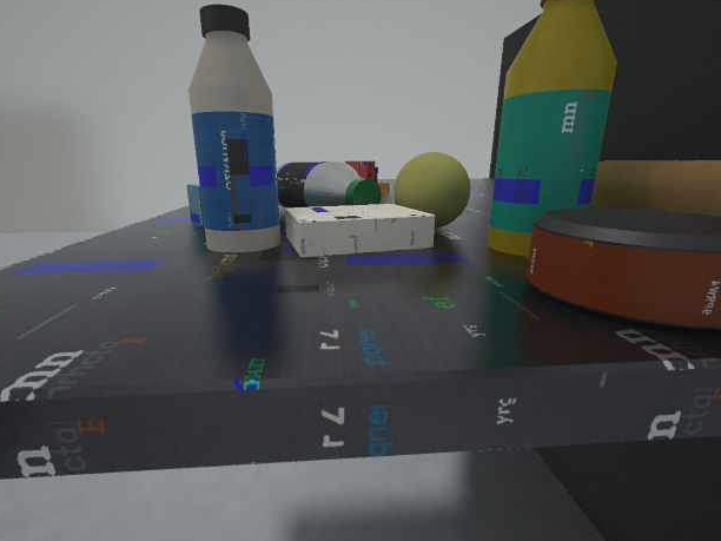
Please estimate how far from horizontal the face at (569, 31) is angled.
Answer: 63°
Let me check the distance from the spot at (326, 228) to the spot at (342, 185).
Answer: 113 mm
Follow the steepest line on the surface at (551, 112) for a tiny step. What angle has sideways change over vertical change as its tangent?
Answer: 0°
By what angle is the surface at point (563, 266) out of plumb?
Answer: 0°
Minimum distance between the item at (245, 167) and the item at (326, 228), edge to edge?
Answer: 7 mm
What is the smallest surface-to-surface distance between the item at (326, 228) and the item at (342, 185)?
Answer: 7 mm
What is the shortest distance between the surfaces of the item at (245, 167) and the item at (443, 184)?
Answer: 106 mm
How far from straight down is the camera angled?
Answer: 74°
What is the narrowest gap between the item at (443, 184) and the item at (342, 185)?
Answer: 12 mm
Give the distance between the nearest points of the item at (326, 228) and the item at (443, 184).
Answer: 6 mm
